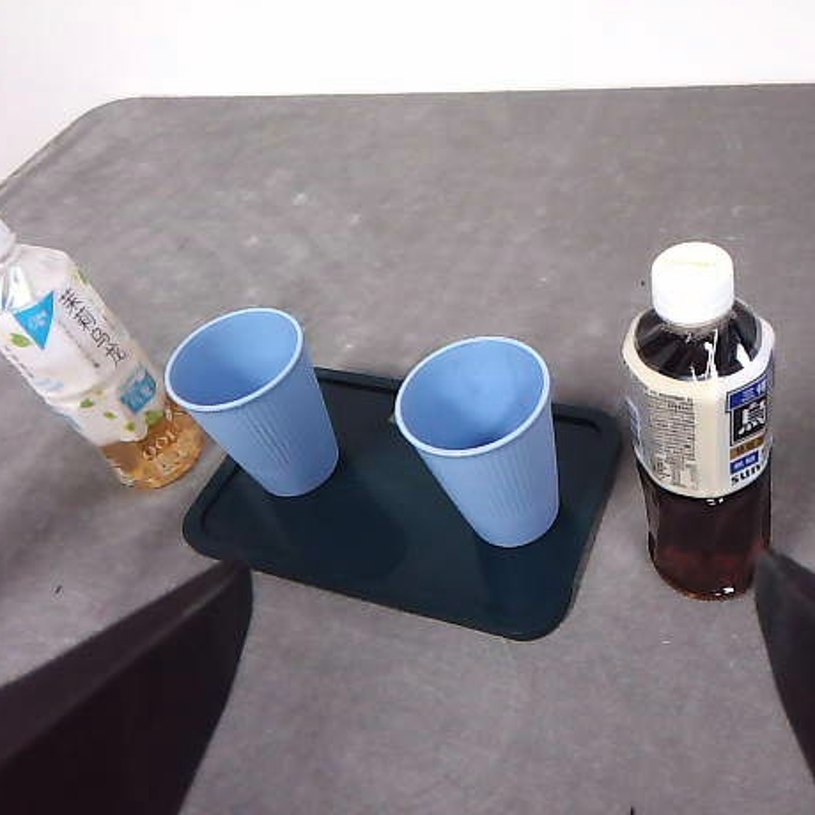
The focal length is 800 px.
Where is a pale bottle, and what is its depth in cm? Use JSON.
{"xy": [73, 364], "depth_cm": 48.3}
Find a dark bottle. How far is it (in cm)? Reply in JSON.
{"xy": [704, 426], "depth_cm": 32.3}
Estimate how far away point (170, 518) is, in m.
0.545
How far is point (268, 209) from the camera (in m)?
0.780
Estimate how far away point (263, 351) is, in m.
0.513
